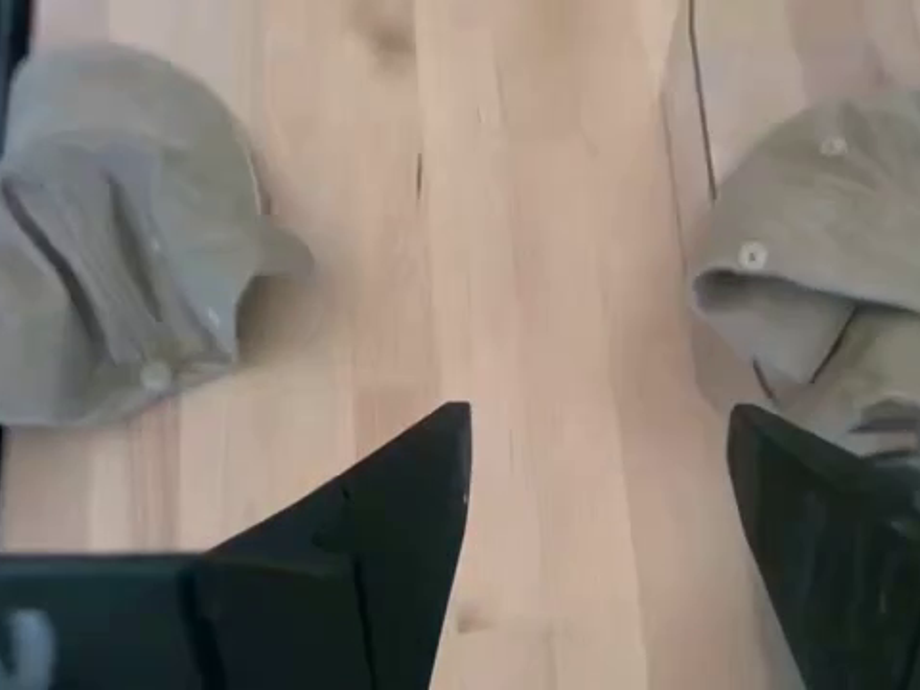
### Is the target, the tan hat at pixel (123, 240), left or right of where the fingers are?
left

### Would the hand remain short of the tan hat at pixel (123, 240) following a 30 centimetres forward move along its axis?
nope

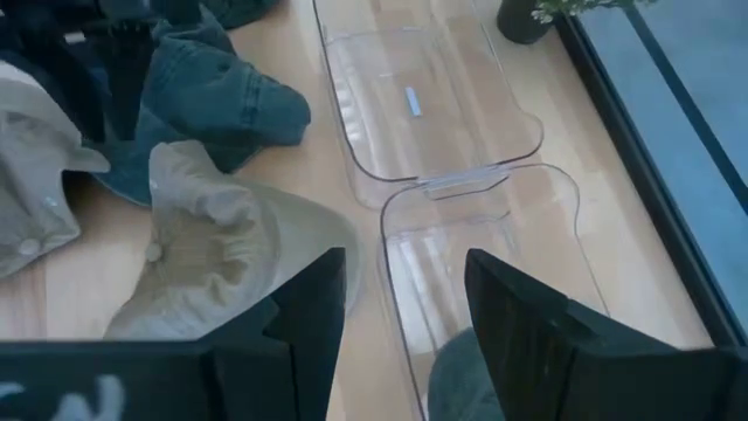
### Is the target, the beige hat at pixel (42, 152), left or right of where the fingers are?
left

### Would the hand remain short of the beige hat at pixel (42, 152) following a 38 centimetres forward move along its axis?
nope

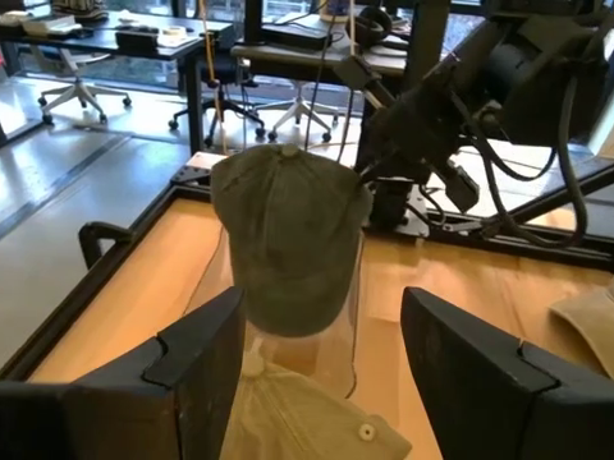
### Would the hand remain short of the grey hat at pixel (306, 237) following a 20 centimetres forward move along its axis?
yep

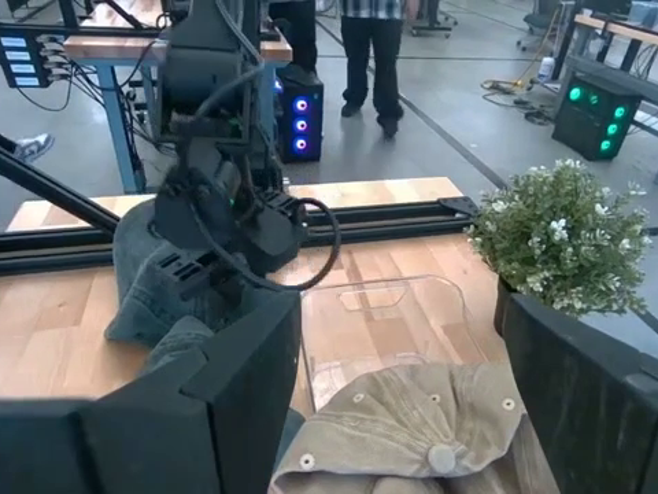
### Would the hand remain short of the tan hat at pixel (410, 434) following a 18 centimetres forward move along its axis?
nope

